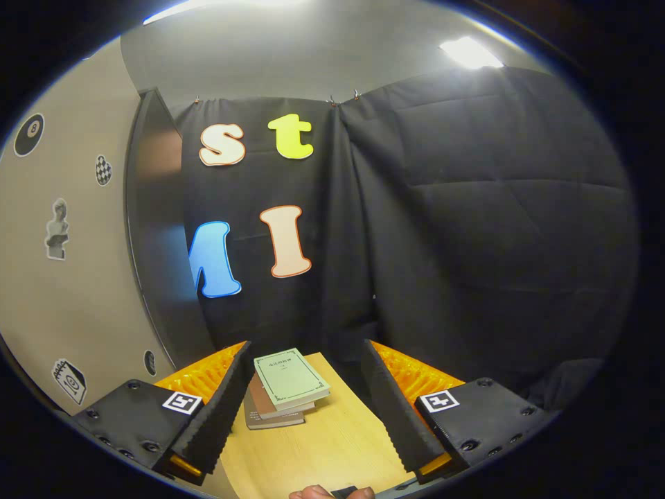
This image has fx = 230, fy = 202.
Looking through the camera, the surface at (303, 410) is about 473 millimetres away.
The camera depth at the surface at (264, 398) is 482 millimetres.
The distance separating the surface at (303, 410) and the surface at (355, 120) is roughly 1356 millimetres.
Looking through the camera, the surface at (251, 416) is about 437 millimetres away.
